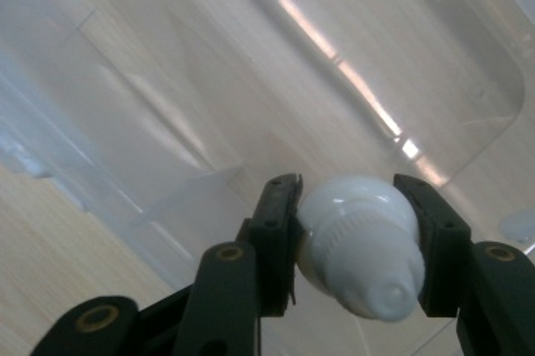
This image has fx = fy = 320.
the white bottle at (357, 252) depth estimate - 6.9 centimeters
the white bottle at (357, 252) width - 3.0 centimeters
